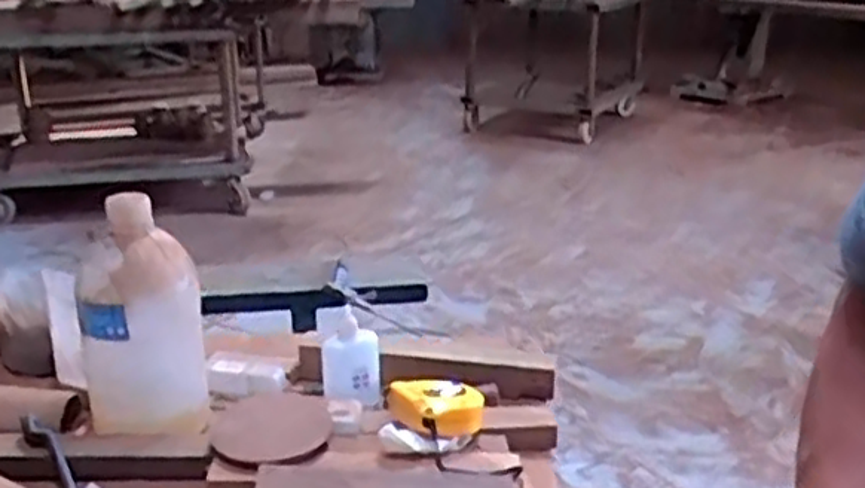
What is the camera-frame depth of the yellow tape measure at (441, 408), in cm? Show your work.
Edges: (387, 407), (484, 407)
True span parallel to the image plane ≈ 8.0 cm
Apparent span = 484 - 387 = 97 px
Focal length ≈ 920 px
Distance from the camera = focal length * true span / apparent span = 920 * 8.0 / 97 = 75.9 cm
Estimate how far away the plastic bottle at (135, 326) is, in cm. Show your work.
Edges: (130, 191), (148, 434)
True span parallel to the image plane ≈ 20.3 cm
Apparent span = sqrt((148 - 130)^2 + (434 - 191)^2) = 244 px
Distance from the camera = focal length * true span / apparent span = 920 * 20.3 / 244 = 76.5 cm
